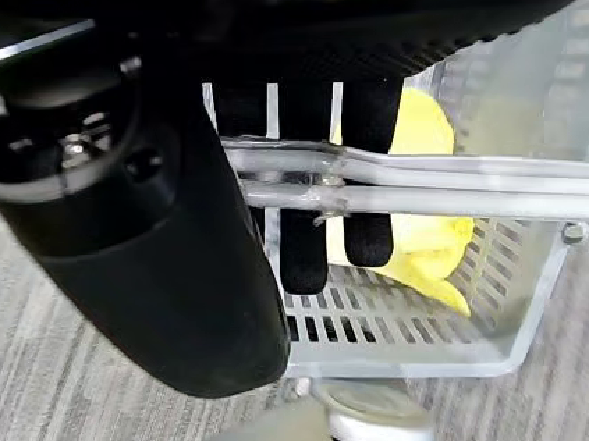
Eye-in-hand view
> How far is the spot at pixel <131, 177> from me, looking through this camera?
5 cm
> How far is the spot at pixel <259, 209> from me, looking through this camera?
11 cm
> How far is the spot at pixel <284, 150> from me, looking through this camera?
11 cm
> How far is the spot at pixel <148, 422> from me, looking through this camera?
64 cm
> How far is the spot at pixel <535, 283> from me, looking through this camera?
29 cm
